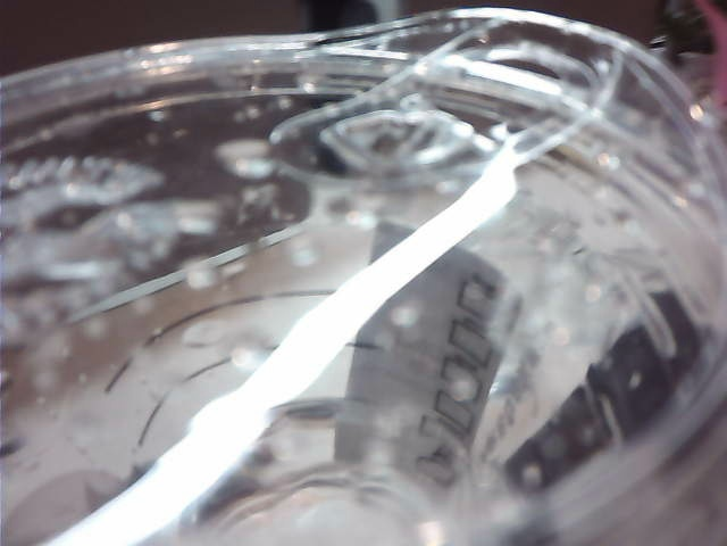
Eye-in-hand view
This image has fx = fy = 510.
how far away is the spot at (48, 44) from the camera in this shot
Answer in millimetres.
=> 404 mm
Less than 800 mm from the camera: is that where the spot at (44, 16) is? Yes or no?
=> yes
